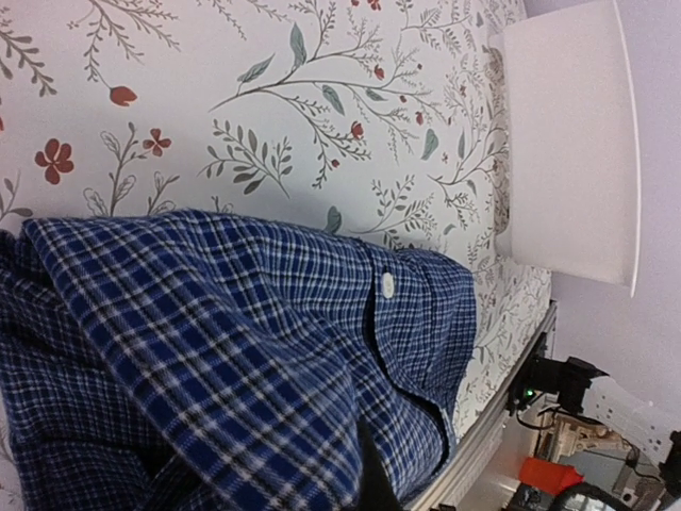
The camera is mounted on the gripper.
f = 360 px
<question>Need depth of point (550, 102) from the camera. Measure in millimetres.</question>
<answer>322 millimetres</answer>
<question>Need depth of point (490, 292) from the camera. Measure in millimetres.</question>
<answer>402 millimetres</answer>
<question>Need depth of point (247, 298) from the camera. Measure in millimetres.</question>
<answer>128 millimetres</answer>
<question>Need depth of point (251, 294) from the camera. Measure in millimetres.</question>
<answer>129 millimetres</answer>
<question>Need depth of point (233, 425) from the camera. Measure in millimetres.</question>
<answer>68 millimetres</answer>
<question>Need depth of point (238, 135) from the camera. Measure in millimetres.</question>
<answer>168 millimetres</answer>
